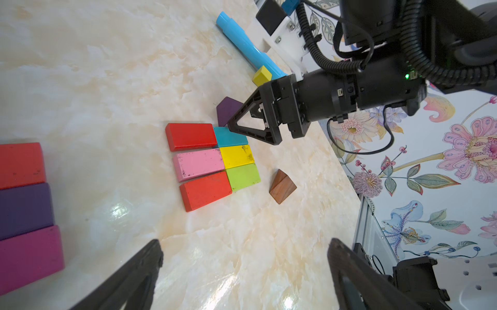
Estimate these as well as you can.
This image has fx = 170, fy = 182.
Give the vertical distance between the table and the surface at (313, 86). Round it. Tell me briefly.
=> Its height is 14 cm.
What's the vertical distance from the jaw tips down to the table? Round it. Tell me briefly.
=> I'd estimate 12 cm.
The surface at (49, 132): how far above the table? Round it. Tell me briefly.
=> It's 0 cm up.
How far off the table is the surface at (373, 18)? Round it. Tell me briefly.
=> Its height is 21 cm.
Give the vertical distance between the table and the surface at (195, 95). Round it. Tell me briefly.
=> Its height is 0 cm.
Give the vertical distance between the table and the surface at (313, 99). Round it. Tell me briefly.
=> Its height is 14 cm.
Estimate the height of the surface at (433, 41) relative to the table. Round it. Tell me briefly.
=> Its height is 23 cm.
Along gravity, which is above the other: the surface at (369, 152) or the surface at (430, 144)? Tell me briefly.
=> It's the surface at (430, 144).
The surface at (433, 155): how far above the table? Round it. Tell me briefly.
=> Its height is 20 cm.
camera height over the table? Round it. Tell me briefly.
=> It's 20 cm up.
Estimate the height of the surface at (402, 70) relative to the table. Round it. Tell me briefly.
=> It's 21 cm up.
